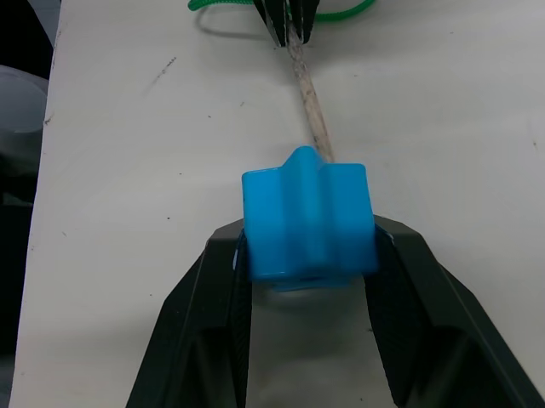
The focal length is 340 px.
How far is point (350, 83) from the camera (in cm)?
11.8
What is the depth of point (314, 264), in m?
0.069
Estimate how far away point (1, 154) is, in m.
0.253
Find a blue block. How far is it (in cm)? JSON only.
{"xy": [309, 223], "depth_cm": 7.0}
